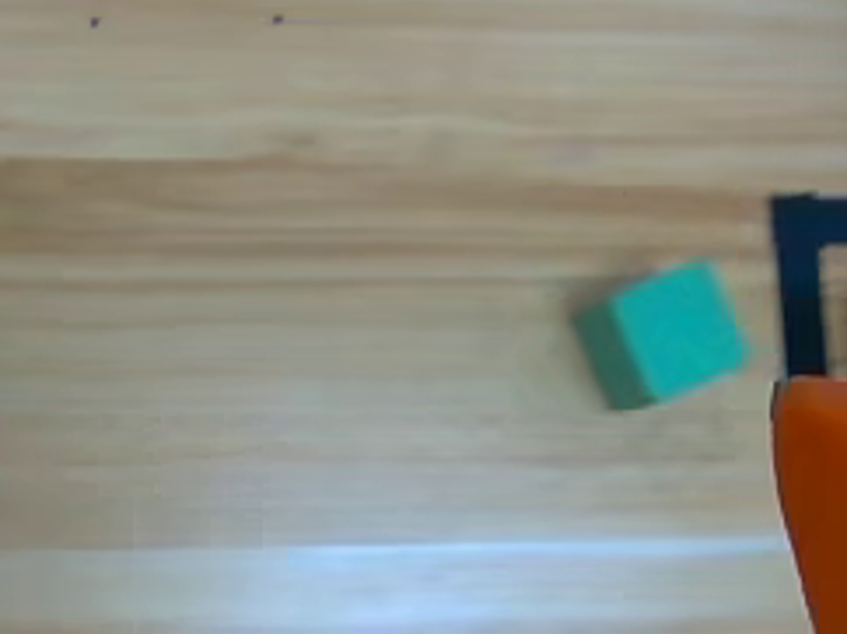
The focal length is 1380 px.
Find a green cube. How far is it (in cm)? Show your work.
Location: (666, 331)
Endpoints: (588, 363), (733, 308)
Span in pixels = √((733 - 588)² + (363 - 308)²) = 155 px
Physical span ≈ 5.4 cm
Distance from the camera = focal length × physical span / span in pixels = 1380 × 5.4 / 155 = 48.1 cm
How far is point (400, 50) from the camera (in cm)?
51.5
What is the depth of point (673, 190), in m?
0.522
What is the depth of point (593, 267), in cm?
51.4
